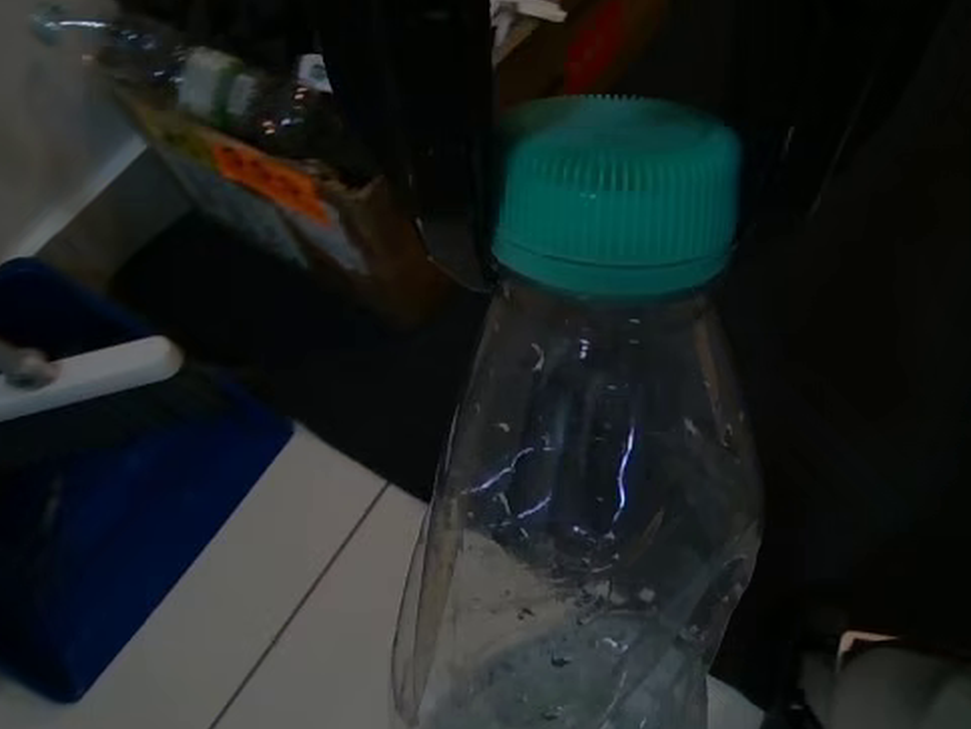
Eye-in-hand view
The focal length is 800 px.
Query: teleop here, will the teal cap @ (618,205) fit between the pads at 48 mm open?
Result: Yes.
Query: Work out how far the teal cap @ (618,205) is from the camera's viewpoint.
Result: Estimated at 76 mm.
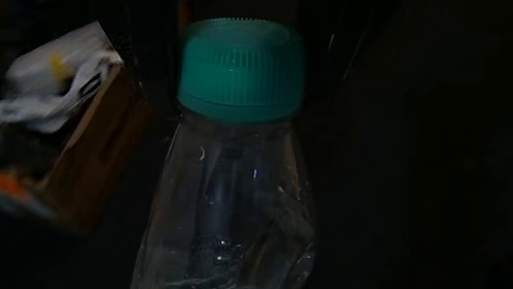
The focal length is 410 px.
Query: teleop here, will the green cap @ (243,64) fit between the pads at 10 mm open?
Result: No.
Query: Work out how far the bottle @ (224,264) is from the camera's viewpoint.
Result: Estimated at 110 mm.
